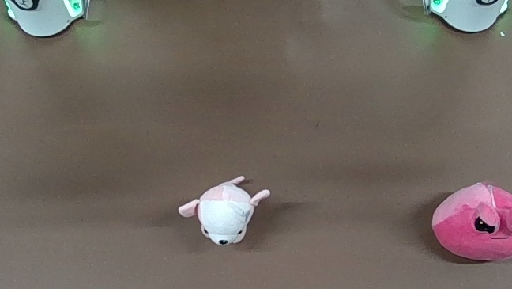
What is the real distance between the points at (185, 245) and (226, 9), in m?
0.607
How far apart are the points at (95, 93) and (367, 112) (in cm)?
64.1
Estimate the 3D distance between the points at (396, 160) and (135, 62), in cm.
65.7
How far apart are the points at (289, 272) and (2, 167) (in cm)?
68.5
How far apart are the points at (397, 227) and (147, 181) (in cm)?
55.2
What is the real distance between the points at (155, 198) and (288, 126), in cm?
34.0
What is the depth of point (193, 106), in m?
1.213
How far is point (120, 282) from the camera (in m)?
1.079
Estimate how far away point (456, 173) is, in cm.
114.5
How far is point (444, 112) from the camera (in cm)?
119.8
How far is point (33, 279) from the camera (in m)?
1.083
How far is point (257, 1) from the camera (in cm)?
130.7
